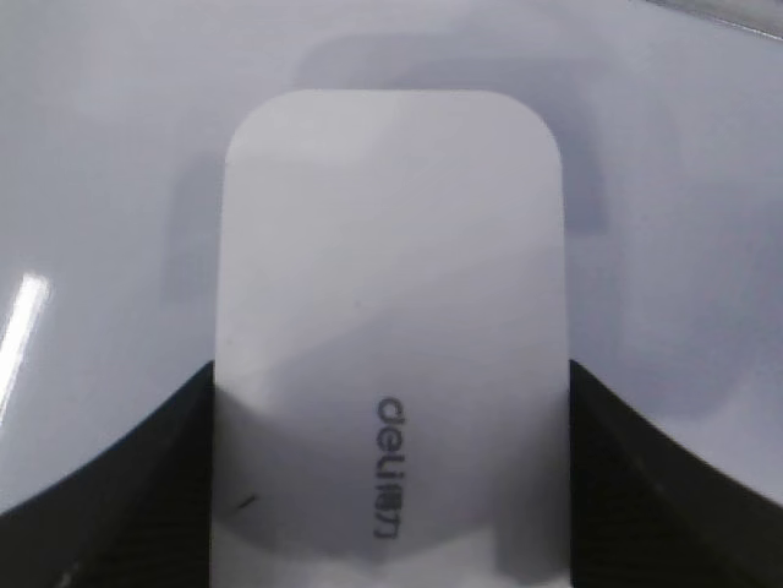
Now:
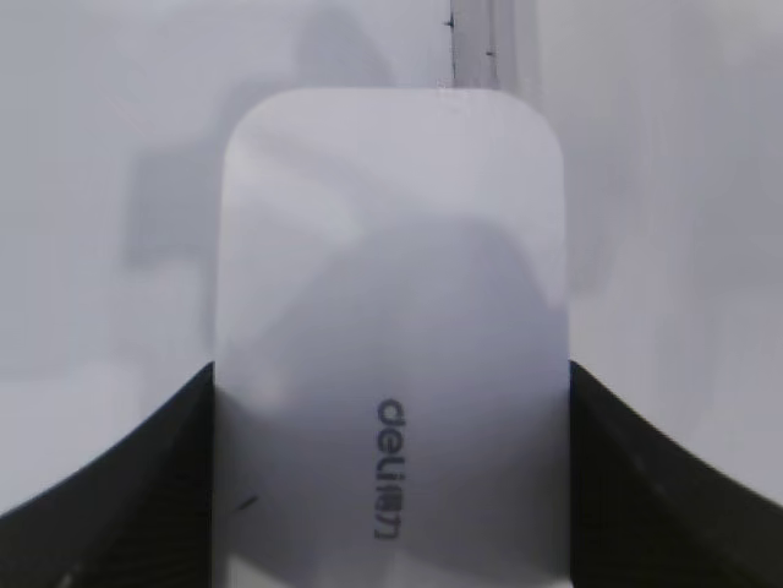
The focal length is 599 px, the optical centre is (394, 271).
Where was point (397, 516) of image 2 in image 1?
moved
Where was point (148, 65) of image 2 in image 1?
out of view
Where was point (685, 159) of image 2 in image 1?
out of view
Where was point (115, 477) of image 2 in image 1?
on the gripper
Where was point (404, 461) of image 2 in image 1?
moved
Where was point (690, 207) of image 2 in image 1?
out of view
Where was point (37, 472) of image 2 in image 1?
out of view
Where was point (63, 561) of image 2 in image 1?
on the gripper
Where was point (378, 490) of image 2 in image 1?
moved
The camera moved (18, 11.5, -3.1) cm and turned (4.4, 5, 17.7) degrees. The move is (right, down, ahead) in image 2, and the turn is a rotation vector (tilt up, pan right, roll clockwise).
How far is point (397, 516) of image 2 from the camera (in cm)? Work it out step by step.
In image 1: it moved, so can't triangulate
Estimated depth ≈ 9.9 cm
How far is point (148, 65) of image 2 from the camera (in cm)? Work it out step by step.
In image 1: out of view, so can't triangulate
Estimated depth ≈ 16.9 cm
